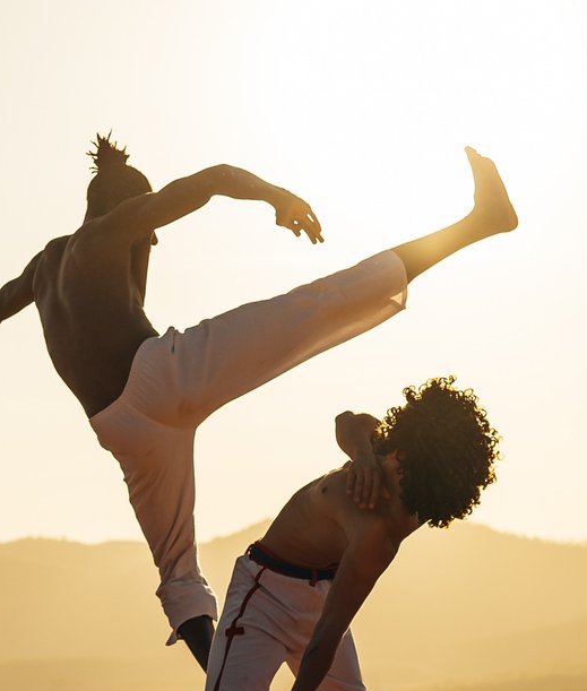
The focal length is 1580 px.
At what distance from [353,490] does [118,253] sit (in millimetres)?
1611

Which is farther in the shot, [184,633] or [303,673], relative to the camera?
[184,633]

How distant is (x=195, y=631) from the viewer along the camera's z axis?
6643mm

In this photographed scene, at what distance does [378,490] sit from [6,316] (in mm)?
2466

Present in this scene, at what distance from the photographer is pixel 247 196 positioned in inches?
251

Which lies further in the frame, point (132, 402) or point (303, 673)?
point (132, 402)

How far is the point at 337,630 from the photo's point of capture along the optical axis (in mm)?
5681

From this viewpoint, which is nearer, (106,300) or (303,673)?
(303,673)

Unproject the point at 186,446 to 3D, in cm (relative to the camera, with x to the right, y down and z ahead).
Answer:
(-46, 43, 675)

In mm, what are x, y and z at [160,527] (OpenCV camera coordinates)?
(-584, 798, 6889)

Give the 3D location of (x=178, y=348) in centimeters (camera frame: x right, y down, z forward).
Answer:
(-47, 1, 640)

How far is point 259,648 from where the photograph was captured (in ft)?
20.0

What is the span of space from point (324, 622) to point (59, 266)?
85.6 inches

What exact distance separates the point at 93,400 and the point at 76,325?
332 mm

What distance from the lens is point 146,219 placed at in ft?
21.8

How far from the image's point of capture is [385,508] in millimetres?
5828

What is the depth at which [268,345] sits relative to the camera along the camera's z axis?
6372 mm

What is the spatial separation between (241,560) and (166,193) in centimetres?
152

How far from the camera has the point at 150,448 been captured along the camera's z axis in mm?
6668

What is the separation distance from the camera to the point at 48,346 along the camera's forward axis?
697 cm

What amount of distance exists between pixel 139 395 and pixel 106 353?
260 mm
